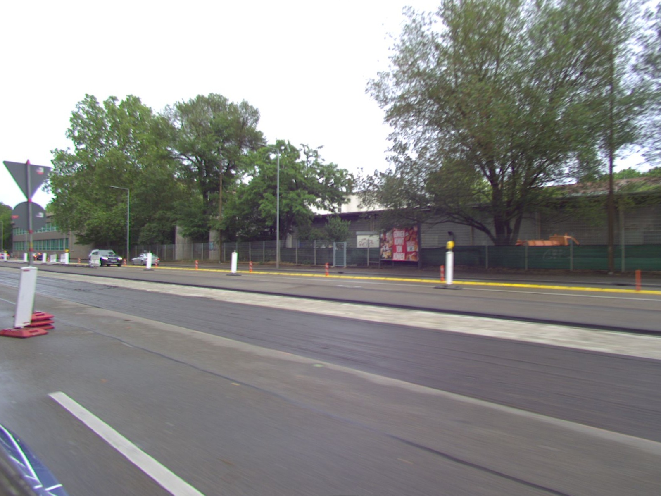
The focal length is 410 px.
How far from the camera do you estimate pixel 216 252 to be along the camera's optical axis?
51.1 m

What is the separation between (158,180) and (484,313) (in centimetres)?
6171

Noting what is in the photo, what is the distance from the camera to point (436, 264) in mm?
29308

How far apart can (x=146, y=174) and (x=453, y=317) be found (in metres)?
67.2

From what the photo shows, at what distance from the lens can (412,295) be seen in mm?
12243

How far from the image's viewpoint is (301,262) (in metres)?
39.1

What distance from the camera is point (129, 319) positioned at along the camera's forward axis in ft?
32.7

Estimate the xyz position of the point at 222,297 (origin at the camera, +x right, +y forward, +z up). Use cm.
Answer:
(-368, 1434, -166)

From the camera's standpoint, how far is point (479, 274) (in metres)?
26.4

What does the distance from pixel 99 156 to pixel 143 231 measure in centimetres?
2238

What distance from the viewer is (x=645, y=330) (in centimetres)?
687

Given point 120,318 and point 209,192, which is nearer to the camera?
point 120,318

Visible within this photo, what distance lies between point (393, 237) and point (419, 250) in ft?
8.49

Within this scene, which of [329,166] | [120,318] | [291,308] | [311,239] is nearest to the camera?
[120,318]

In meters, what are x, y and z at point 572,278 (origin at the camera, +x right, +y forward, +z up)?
(12.78, 21.25, -1.58)

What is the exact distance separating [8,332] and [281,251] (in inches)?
1303

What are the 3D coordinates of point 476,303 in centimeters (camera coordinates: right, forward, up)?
(374, 1040, -137)

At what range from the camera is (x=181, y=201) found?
6308cm

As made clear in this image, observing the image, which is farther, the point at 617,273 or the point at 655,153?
the point at 617,273

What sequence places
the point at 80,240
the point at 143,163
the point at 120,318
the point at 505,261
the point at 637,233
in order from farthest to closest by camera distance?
the point at 80,240, the point at 143,163, the point at 637,233, the point at 505,261, the point at 120,318

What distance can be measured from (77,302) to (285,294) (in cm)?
693

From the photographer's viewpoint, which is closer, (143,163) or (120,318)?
(120,318)

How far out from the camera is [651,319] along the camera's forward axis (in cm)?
761
